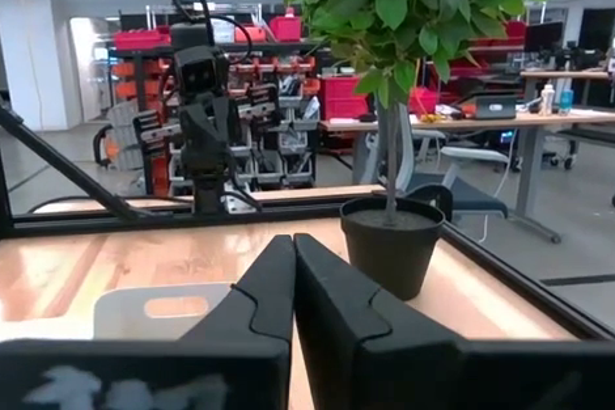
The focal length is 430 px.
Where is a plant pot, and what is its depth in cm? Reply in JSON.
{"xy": [391, 249], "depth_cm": 46.4}
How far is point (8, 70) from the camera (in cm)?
501.4
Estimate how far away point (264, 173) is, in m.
2.508
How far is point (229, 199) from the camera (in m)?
0.792
